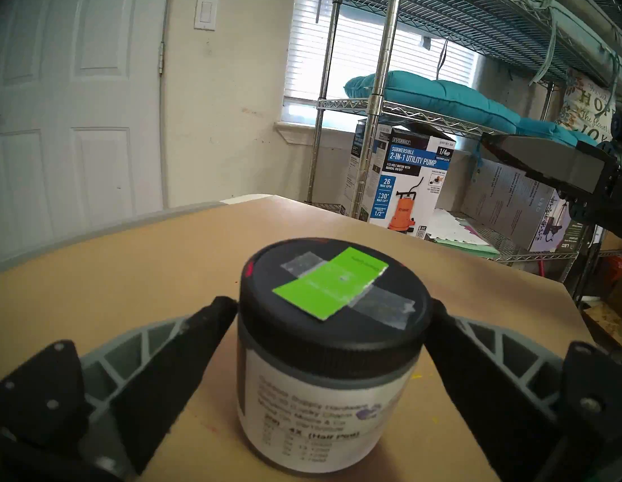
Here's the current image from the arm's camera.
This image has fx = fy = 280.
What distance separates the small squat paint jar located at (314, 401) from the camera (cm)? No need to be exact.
8 centimeters
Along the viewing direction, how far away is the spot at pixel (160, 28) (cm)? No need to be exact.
78 centimeters
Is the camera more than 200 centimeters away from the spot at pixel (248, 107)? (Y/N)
N
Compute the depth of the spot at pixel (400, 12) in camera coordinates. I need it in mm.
816 millimeters
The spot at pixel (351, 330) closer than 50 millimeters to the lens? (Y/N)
N
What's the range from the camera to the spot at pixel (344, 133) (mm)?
1025 millimeters
